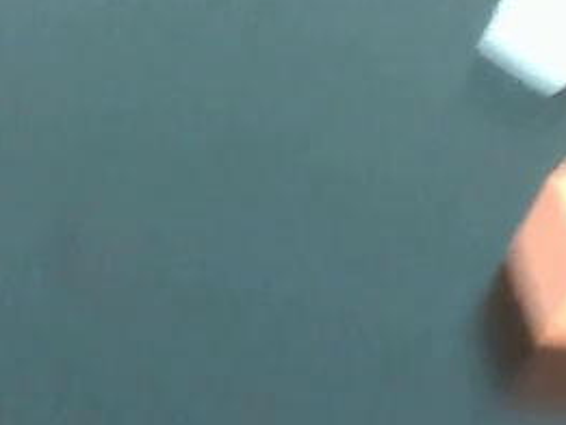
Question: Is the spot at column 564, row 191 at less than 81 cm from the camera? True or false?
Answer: true

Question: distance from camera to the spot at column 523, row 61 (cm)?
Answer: Approximately 49.2 cm.

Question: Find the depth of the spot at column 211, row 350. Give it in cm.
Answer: Roughly 35.0 cm.

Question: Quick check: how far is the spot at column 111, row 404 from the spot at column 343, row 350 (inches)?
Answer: 2.7 in or so.

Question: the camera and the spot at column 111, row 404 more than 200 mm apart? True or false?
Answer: true

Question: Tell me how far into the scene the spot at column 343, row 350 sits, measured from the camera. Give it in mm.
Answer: That's 363 mm.

